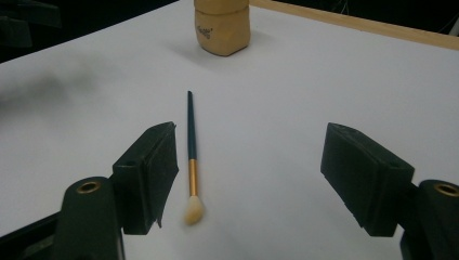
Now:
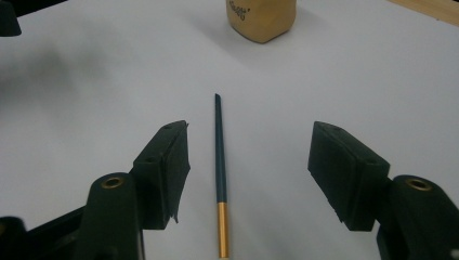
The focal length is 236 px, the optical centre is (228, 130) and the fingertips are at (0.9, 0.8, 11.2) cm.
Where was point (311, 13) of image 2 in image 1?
[265, 34]
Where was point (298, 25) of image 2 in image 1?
[254, 42]
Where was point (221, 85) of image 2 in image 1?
[193, 86]
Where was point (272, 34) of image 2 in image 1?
[233, 48]
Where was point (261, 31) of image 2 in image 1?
[224, 46]
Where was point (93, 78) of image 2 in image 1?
[86, 92]
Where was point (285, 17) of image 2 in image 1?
[241, 34]
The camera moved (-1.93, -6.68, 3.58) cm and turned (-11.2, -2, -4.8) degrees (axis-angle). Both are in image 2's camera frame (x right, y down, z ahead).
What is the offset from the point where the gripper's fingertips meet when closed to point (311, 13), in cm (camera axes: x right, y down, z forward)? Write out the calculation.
Same point in image 1: (265, 34)
Lens distortion: small
Without the rotation = (265, 34) rotated by (11.2, 2, 4.8) degrees = (289, -22)
Disparity in y = -22 - 13 = -35 px
Pixels from centre = -22 - 130 = -152 px
Depth = (focal length * move down - pixels from centre * move ahead) / disparity = (236 * (-6.68) - (-152) * 3.58) / (-35) = (-1576.48 - (-544.16)) / (-35) = -1032.32 / (-35) = 29.5 cm
Right of the camera: about 10.4 cm
Down from the camera: about -14.8 cm
From the fingertips = (right, down, depth) - fingertips = (10.4, -14.8, 29.5) - (0.9, 0.8, 11.2) = (9.5, -15.6, 18.3) cm
Between the fingers? no
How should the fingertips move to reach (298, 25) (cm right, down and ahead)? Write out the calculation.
Same point in image 1: (254, 42)
Lens distortion: small
Without the rotation = (254, 42) rotated by (11.2, 2, 4.8) degrees = (276, -13)
Disparity in y = -13 - 25 = -38 px
Pixels from centre = -13 - 130 = -143 px
Depth = (focal length * move down - pixels from centre * move ahead) / disparity = (236 * (-6.68) - (-143) * 3.58) / (-38) = (-1576.48 - (-511.94)) / (-38) = -1064.54 / (-38) = 28.0 cm
Right of the camera: about 8.3 cm
Down from the camera: about -12.6 cm
From the fingertips = (right, down, depth) - fingertips = (8.3, -12.6, 28.0) - (0.9, 0.8, 11.2) = (7.4, -13.4, 16.8) cm
Between the fingers? no
